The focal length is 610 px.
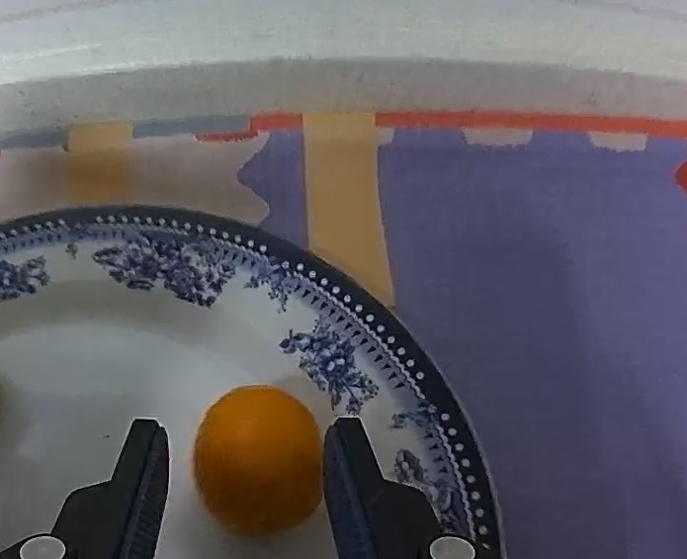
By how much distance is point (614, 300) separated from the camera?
7.37 inches

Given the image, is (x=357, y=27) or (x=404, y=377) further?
(x=357, y=27)

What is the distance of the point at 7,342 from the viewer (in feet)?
0.53

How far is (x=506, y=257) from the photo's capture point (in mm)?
193

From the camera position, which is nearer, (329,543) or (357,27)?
(329,543)

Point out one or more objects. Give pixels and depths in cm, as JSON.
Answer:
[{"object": "white raised ledge", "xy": [236, 55], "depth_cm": 19.4}]

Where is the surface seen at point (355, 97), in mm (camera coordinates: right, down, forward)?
(5, -64, 208)

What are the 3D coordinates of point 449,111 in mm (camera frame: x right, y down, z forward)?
(40, -60, 214)

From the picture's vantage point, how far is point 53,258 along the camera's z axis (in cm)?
17.6

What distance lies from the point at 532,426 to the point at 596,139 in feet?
0.38

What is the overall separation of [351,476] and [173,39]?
162 mm

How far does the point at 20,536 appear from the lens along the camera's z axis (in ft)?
0.43

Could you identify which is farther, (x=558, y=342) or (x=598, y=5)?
(x=598, y=5)

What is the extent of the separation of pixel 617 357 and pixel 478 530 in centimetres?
7.8

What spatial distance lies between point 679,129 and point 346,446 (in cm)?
20.4

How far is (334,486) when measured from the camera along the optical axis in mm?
99

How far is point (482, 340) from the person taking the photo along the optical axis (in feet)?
0.58

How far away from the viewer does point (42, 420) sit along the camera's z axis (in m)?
0.15
